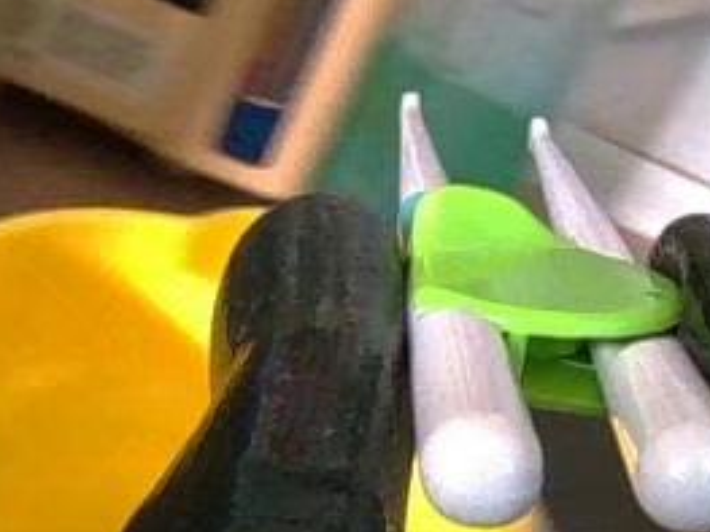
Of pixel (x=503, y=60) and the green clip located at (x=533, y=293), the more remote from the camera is pixel (x=503, y=60).
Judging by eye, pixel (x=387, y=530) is 6.5 centimetres from the camera.
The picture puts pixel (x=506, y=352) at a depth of 8.3 centimetres.
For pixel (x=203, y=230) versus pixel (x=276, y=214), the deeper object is pixel (x=203, y=230).
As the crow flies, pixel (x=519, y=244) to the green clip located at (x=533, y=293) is 1.2 centimetres.
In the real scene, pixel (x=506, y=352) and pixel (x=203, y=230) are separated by 14.9 centimetres, point to point.
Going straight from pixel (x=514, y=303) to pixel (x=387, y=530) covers 2.6 centimetres.
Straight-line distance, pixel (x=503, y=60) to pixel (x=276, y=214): 21.6 centimetres.
